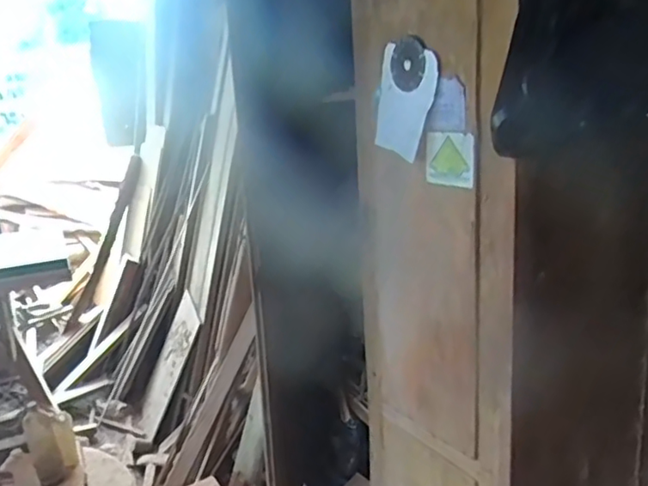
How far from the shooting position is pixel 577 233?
1.19 m

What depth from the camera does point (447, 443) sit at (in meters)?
1.24

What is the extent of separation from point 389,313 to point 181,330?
1.68m

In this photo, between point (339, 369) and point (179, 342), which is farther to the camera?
point (179, 342)

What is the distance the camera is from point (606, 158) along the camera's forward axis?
1.02m

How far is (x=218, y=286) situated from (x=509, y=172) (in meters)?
1.74

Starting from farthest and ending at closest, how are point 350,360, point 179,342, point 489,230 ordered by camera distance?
point 179,342 > point 350,360 > point 489,230

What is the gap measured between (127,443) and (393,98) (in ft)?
6.99

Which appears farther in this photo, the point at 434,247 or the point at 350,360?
the point at 350,360

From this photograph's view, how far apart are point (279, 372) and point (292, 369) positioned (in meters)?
0.04

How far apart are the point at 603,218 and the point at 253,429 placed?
1383mm

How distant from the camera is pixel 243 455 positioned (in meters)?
2.05

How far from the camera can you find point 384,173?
1268mm

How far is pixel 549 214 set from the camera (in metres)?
1.15

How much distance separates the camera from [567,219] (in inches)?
45.64

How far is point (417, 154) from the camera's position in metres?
1.18

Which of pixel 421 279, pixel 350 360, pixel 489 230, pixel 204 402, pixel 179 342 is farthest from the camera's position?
pixel 179 342

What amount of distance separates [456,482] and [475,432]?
156mm

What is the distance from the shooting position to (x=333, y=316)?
1900 mm

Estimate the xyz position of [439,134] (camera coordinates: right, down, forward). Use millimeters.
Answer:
(222, -208, 1119)

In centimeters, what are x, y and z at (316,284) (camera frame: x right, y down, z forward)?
(-2.4, 13.9, 194.1)

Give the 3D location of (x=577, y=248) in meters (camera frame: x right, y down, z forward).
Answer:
(0.531, 0.012, 1.221)

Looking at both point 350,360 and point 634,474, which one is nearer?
point 634,474
